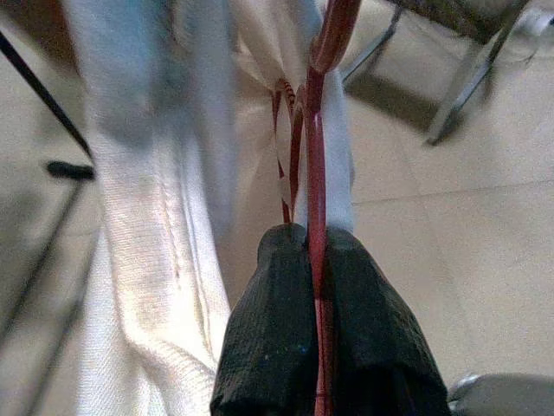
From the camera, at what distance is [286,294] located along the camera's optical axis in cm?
6.6

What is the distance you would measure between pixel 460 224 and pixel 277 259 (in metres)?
0.919

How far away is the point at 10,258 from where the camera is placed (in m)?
0.849

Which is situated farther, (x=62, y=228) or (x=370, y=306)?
(x=62, y=228)

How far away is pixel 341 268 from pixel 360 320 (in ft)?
0.043

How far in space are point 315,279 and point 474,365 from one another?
32.43 inches

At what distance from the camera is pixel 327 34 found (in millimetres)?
72

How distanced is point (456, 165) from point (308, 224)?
0.993m

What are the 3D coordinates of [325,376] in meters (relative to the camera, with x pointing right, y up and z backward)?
(0.008, -0.031, -0.064)

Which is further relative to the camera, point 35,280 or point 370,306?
point 35,280

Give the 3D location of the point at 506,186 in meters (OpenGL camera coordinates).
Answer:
(0.601, 0.053, -0.927)

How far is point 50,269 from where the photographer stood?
0.836 meters

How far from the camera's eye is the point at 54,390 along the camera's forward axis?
0.700 m

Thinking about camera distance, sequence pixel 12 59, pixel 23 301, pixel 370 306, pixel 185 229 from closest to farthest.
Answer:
pixel 370 306 < pixel 185 229 < pixel 12 59 < pixel 23 301

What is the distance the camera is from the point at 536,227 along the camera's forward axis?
0.877 m

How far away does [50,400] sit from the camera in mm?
688

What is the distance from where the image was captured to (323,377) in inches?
2.53

